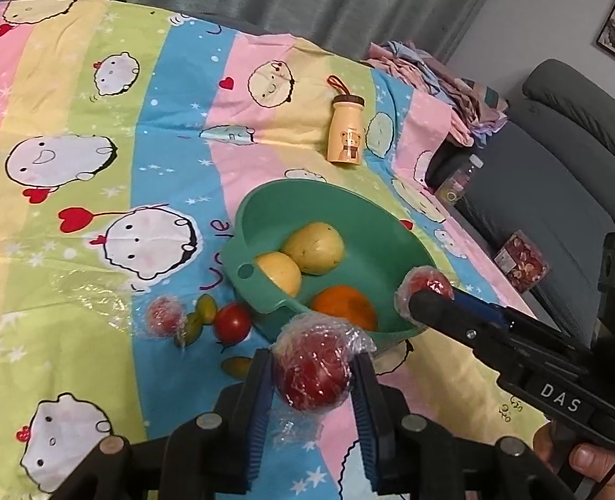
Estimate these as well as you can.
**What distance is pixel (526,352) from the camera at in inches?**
approx. 4.6 in

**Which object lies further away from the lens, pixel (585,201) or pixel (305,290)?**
pixel (585,201)

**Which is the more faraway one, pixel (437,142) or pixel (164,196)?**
pixel (437,142)

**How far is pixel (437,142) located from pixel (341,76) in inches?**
approx. 12.4 in

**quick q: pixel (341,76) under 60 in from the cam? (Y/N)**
Y

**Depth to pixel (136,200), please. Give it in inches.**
approx. 13.3 in

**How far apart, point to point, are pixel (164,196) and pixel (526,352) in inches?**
approx. 14.9 in

